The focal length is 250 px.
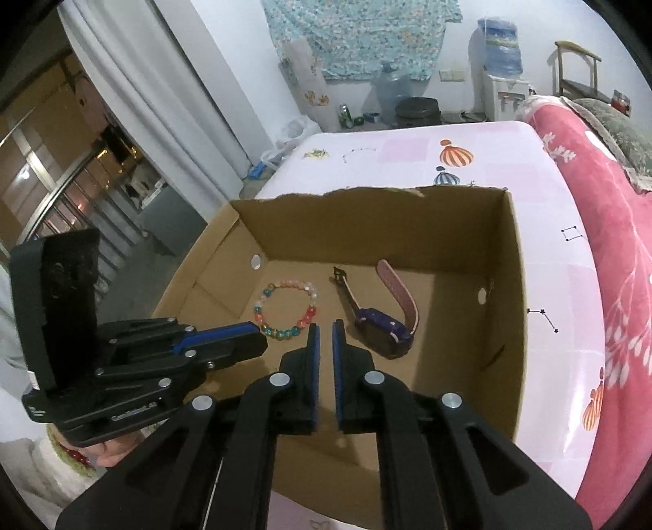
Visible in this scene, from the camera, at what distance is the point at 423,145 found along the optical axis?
40.8cm

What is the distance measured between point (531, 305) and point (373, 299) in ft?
0.567

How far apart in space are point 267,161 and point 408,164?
51.56 inches

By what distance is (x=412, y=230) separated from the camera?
0.219 m

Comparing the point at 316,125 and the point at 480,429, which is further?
the point at 316,125

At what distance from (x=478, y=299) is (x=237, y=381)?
27.9 cm

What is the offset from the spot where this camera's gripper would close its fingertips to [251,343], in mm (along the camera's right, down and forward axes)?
(-46, 10, 17)

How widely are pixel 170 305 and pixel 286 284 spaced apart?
146 mm

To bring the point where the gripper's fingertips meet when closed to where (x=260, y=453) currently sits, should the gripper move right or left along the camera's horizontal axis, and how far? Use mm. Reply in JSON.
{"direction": "left", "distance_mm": 17}

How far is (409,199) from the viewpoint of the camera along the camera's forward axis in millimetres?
193

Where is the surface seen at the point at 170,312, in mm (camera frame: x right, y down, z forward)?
(-162, 45, 227)

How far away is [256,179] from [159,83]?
0.981 metres

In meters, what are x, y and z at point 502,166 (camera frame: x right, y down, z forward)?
(0.286, -0.165, 0.299)

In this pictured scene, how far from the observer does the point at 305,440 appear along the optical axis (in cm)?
19.9

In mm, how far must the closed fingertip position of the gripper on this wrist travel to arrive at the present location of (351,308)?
140

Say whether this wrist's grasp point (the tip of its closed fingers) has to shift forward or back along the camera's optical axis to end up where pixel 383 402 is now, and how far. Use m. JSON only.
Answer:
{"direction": "back", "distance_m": 0.062}

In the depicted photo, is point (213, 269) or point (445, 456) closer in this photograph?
point (445, 456)

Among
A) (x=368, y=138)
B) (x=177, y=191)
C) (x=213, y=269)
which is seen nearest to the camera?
(x=213, y=269)

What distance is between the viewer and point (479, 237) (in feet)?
0.624

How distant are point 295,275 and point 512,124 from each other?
0.513 metres

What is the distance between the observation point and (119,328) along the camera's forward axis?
5.36 inches

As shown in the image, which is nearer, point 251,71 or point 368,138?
point 368,138

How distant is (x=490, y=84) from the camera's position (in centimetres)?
95.4

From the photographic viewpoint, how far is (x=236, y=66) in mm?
1121

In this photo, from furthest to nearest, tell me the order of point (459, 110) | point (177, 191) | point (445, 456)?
point (459, 110), point (177, 191), point (445, 456)

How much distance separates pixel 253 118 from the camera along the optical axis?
141.1 centimetres

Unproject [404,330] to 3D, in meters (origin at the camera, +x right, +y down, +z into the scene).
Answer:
(0.067, 0.050, 0.194)
